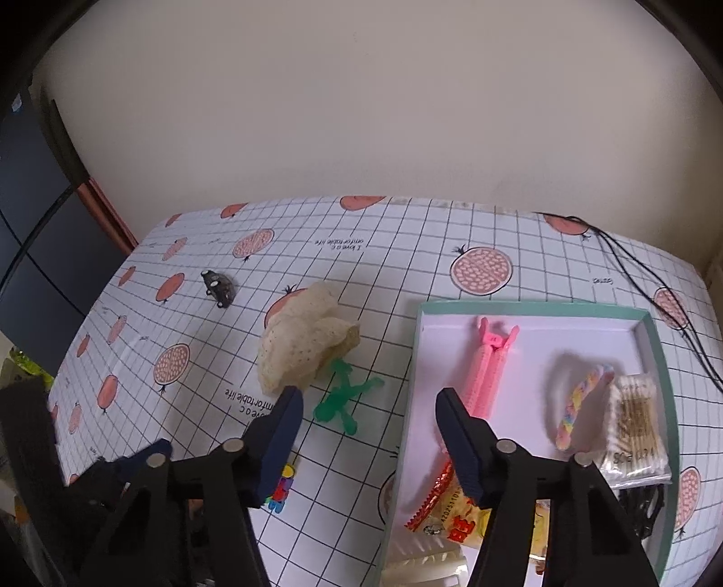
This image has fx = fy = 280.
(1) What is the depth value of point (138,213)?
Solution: 71.8 centimeters.
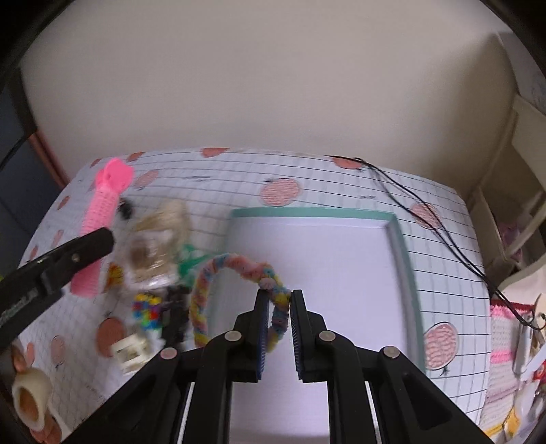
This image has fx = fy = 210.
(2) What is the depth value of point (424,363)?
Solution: 16.3 centimeters.
